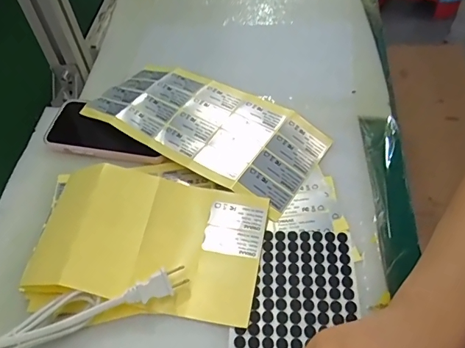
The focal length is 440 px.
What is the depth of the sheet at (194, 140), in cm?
49.5
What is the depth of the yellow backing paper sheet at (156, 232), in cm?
39.9
